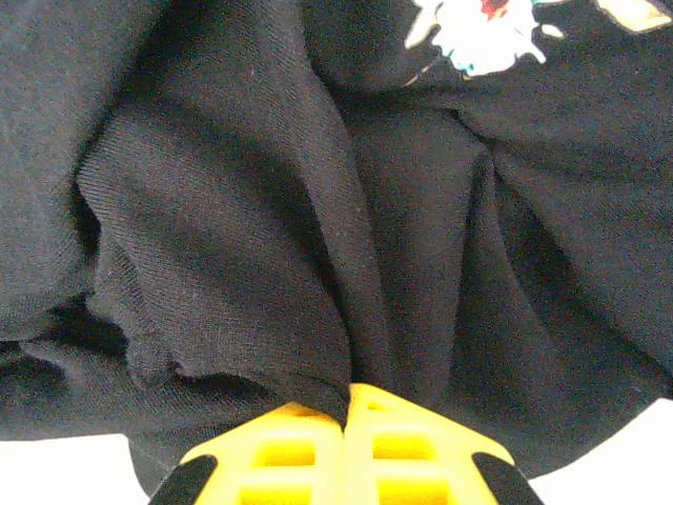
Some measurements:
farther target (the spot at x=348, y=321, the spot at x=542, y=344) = the spot at x=542, y=344
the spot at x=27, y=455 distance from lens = 0.18 meters
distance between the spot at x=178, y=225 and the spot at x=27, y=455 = 0.18 meters
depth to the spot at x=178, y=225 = 0.08 meters
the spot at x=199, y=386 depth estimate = 0.09 meters
